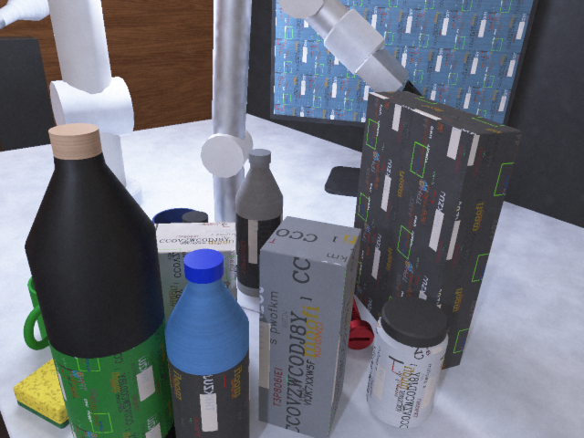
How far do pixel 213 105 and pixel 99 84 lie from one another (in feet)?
0.824

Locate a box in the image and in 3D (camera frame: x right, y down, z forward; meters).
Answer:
(305, 322), at (0.012, 0.090, 0.392)

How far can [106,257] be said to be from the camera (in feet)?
0.975

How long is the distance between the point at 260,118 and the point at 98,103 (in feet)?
2.810

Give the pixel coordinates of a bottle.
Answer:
(208, 354)

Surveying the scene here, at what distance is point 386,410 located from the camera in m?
0.456

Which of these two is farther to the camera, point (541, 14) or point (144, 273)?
point (541, 14)

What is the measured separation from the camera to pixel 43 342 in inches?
20.49

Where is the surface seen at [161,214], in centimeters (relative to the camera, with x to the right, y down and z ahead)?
(-21.0, -0.7, 72.3)

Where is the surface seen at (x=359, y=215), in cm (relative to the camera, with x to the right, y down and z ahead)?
(9.3, -0.4, 62.7)

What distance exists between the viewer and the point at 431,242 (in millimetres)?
480

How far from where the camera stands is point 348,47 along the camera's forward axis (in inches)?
25.34

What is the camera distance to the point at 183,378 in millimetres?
358

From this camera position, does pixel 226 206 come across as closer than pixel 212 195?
Yes

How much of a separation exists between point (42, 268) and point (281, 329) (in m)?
0.200

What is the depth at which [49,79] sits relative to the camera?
2.535m

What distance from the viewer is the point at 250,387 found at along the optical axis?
50.5cm

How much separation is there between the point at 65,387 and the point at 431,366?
0.315 metres

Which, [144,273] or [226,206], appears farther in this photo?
[226,206]
